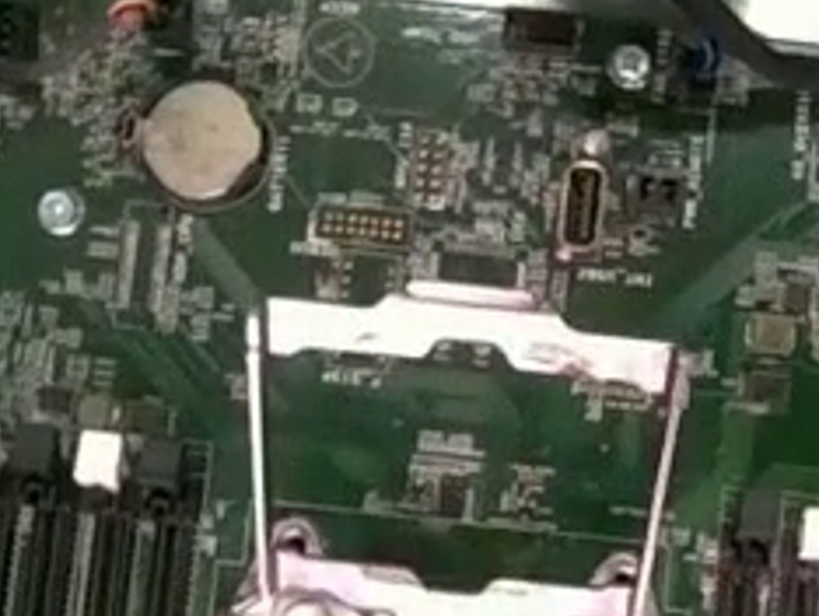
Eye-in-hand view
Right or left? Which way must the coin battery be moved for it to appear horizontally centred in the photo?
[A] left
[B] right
[B] right
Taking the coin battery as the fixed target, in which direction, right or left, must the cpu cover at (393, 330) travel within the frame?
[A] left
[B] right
[A] left
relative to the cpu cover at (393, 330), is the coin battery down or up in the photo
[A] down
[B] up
[B] up
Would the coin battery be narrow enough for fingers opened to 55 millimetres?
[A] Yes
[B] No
[A] Yes
